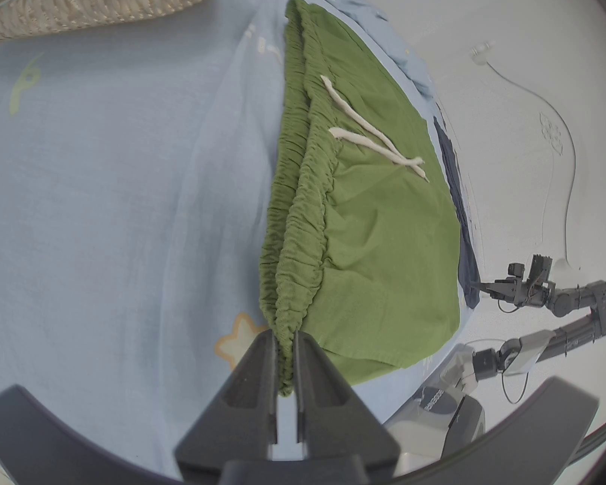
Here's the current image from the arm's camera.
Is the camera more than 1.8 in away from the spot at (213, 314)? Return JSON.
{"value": true}
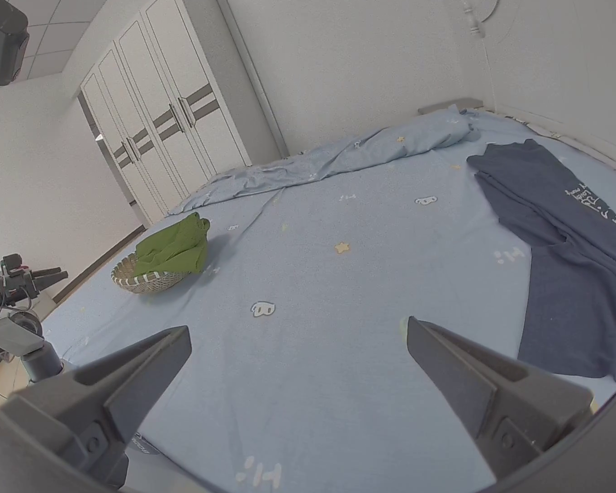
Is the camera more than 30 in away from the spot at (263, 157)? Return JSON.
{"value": true}
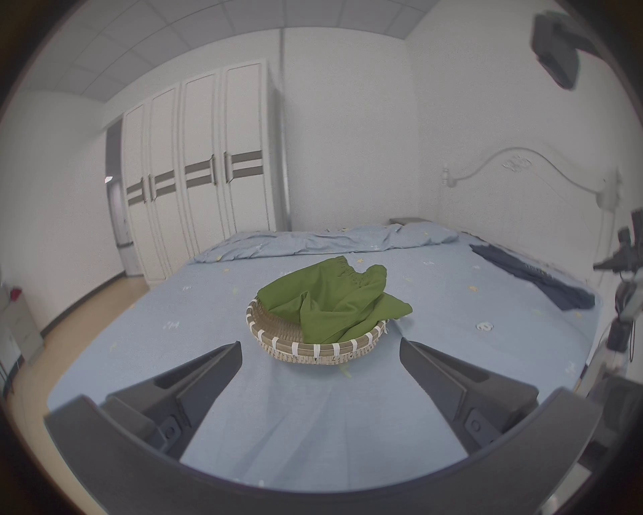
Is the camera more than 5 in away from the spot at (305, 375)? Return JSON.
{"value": true}
